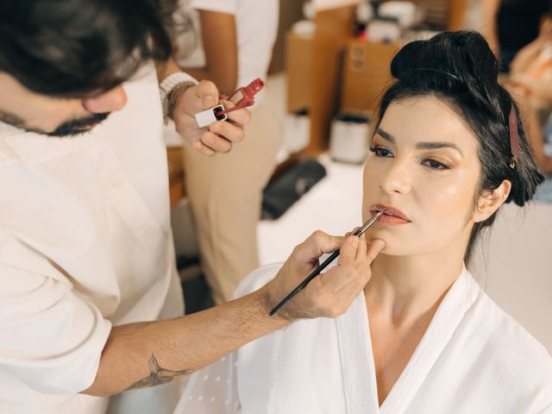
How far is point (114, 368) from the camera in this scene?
79cm

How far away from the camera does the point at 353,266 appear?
0.70 meters

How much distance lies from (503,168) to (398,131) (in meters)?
0.20

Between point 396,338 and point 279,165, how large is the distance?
176cm

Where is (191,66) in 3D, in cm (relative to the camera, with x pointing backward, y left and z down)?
(-151, 25, -41)

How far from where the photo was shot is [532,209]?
1.35m

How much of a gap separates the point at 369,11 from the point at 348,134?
28.5 inches

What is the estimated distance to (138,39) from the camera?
0.54 meters

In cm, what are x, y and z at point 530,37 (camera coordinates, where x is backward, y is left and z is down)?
(-292, -145, -97)

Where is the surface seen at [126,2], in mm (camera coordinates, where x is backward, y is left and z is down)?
(-517, 151, -207)

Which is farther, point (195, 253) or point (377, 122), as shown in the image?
point (195, 253)

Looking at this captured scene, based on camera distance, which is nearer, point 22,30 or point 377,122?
point 22,30

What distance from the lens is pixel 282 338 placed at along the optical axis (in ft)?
3.38

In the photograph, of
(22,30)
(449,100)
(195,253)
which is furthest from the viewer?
(195,253)

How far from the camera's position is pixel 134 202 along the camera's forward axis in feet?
3.15

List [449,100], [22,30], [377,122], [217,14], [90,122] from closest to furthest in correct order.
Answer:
1. [22,30]
2. [90,122]
3. [449,100]
4. [377,122]
5. [217,14]

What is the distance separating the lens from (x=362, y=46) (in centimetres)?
279

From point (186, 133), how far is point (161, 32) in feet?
1.46

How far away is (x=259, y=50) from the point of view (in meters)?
1.54

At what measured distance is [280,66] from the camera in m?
3.38

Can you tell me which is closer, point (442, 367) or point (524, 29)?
point (442, 367)

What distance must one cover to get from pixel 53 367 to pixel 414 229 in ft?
1.97

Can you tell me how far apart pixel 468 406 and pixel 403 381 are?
12 cm
